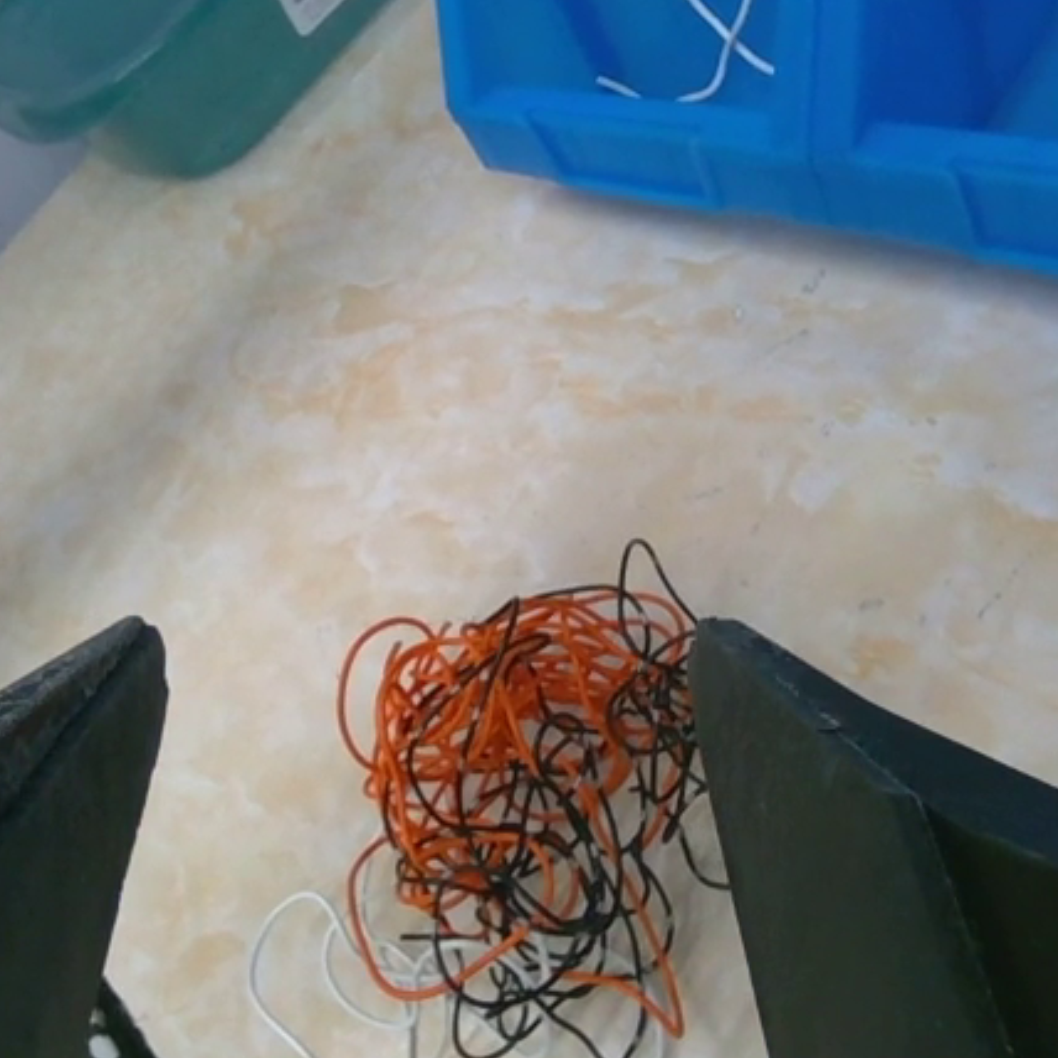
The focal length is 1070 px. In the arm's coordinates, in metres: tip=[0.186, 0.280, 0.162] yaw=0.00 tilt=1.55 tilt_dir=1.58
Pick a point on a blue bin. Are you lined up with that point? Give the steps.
Blue bin: at (994, 186)
Where the gripper would land if lowered vertically: (739, 927)
Offset right in the picture ≈ 0.109 m
Offset up in the picture ≈ 0.150 m
Picture right, in the arm's axes = (cos(yaw), sin(yaw)) = (cos(0.00), sin(0.00)) = (1.000, 0.000)
Picture up, in the arm's axes = (-sin(yaw), cos(yaw)) = (0.000, 1.000)
Move = offset right · picture right + offset up · picture up = 0.109 · (1.000, 0.000) + 0.150 · (0.000, 1.000) = (0.109, 0.150) m
Goal = tip + move = (0.186, 0.280) + (0.109, 0.150) = (0.295, 0.430) m
Length of the move = √(0.109² + 0.150²) = 0.185 m
Lined up (within 0.02 m)? 0.185 ≥ 0.02, so no
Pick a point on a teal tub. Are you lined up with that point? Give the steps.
Teal tub: at (154, 38)
Where the gripper would land if lowered vertically: (739, 927)
Offset right in the picture ≈ -0.180 m
Offset up in the picture ≈ 0.399 m
Picture right, in the arm's axes = (cos(yaw), sin(yaw)) = (cos(0.00), sin(0.00)) = (1.000, 0.000)
Picture up, in the arm's axes = (-sin(yaw), cos(yaw)) = (0.000, 1.000)
Move = offset right · picture right + offset up · picture up = -0.180 · (1.000, 0.000) + 0.399 · (0.000, 1.000) = (-0.180, 0.399) m
Goal = tip + move = (0.186, 0.280) + (-0.180, 0.399) = (0.006, 0.679) m
Length of the move = √((-0.180)² + 0.399²) = 0.438 m
Lined up (within 0.02 m)? 0.438 ≥ 0.02, so no
